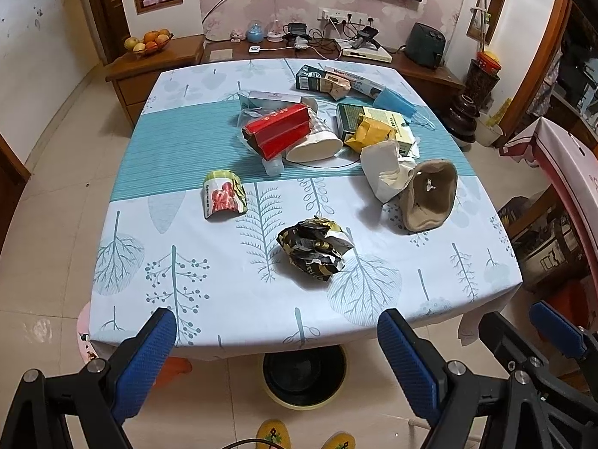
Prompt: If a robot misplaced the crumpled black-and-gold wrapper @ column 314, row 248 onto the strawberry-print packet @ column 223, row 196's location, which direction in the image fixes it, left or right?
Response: right

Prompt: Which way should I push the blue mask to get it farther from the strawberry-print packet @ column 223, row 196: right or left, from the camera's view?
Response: right

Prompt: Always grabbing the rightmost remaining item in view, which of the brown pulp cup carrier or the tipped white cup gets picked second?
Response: the tipped white cup

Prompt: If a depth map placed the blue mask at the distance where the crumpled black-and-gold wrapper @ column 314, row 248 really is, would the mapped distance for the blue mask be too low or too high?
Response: too low

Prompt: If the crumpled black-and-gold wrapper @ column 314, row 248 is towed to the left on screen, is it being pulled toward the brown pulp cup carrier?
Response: no

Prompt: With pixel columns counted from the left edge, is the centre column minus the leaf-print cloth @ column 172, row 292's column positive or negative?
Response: positive

